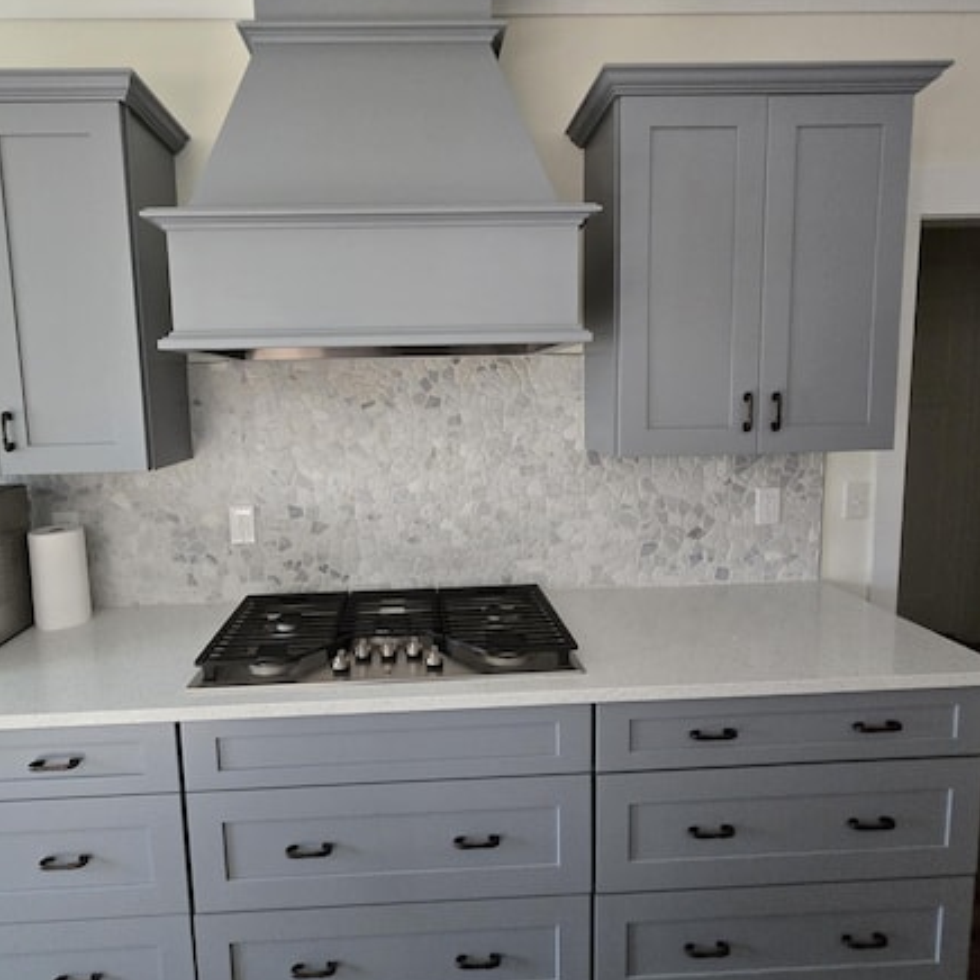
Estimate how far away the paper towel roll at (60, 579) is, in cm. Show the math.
Opposite edges: (55, 525), (65, 630)
Real size ≈ 31.1 cm
Size in pixels = √((65 − 55)² + (630 − 525)²) = 105 px
Focal length ≈ 640 px
Depth = focal length × real size / size in pixels = 640 × 31.1 / 105 = 189.6 cm
